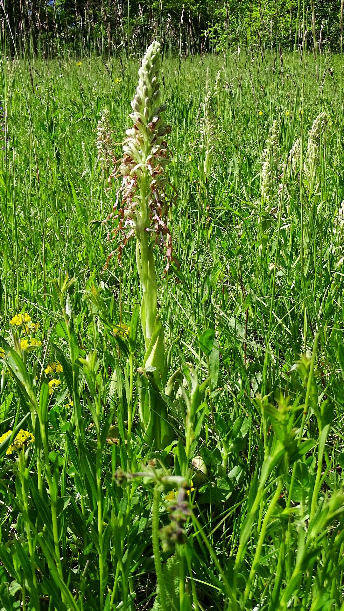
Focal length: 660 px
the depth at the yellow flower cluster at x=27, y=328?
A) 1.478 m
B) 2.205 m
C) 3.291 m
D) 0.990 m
D)
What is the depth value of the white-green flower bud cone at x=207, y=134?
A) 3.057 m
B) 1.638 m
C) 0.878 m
B)
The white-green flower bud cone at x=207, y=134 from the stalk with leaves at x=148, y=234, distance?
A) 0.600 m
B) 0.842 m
B)
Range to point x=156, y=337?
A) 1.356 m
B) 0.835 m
B)
